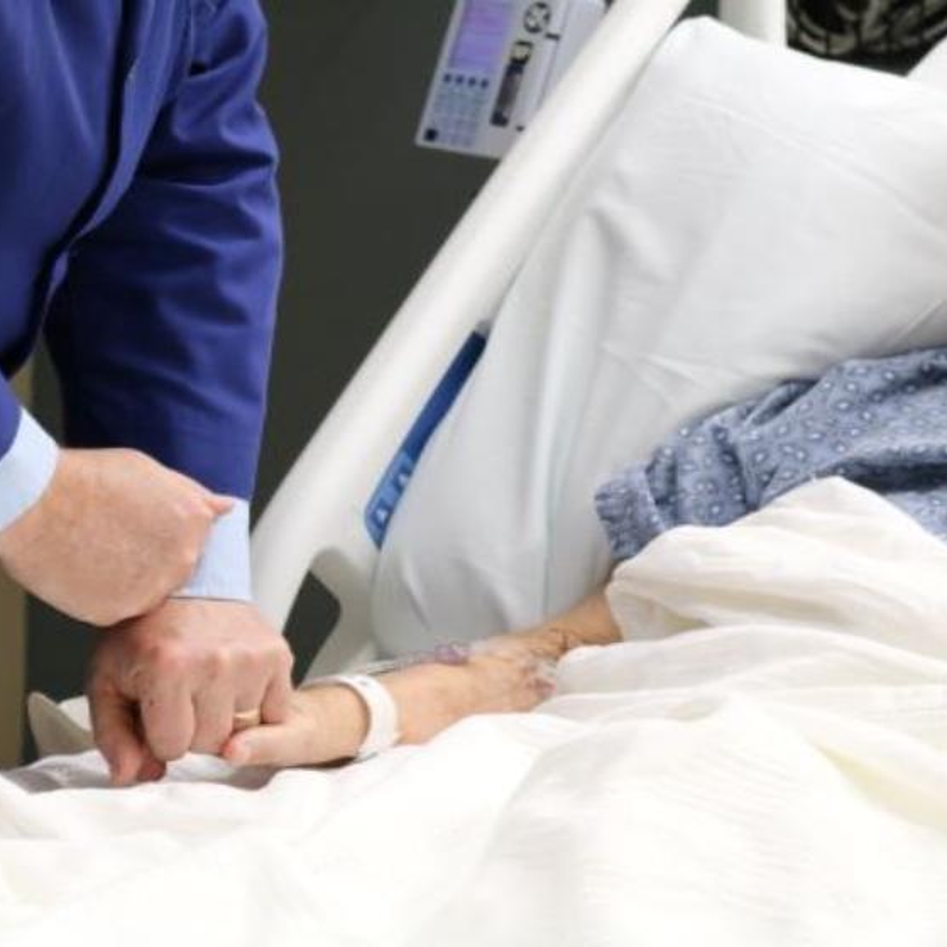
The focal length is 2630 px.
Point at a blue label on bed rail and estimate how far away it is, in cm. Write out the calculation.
Position in the image: (420, 438)
Edge pixels: (367, 531), (479, 333)
Span in the image = sqrt((479 - 367)**2 + (531 - 333)**2) = 227 px
Actual span ~ 15.2 cm
Distance from the camera = focal length * actual span / span in the image = 2630 * 15.2 / 227 = 176.1 cm
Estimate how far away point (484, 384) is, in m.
1.746
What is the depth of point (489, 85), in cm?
210.3
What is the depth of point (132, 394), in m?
1.458
